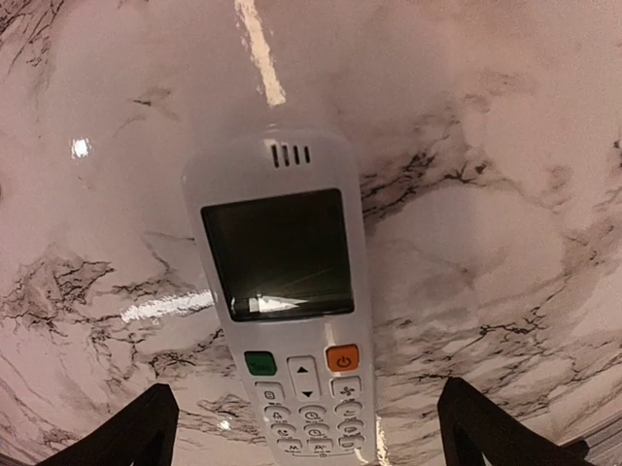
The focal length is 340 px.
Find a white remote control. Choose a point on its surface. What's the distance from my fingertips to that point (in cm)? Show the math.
Where the fingertips would meet: pixel (310, 397), depth ~ 9.4 cm
White remote control: pixel (273, 196), depth ~ 8.1 cm
Forward = object depth - fingertip depth = 8.1 - 9.4 = -1.3 cm
Right of the fingertips ~ -1.0 cm
Down from the fingertips ~ -5.9 cm
Total distance = sqrt(forward**2 + right**2 + down**2) = sqrt((-1.3)**2 + (-1.0)**2 + (-5.9)**2) = 6.1 cm
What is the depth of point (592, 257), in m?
0.104
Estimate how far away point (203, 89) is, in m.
0.092
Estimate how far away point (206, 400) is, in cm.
14.3
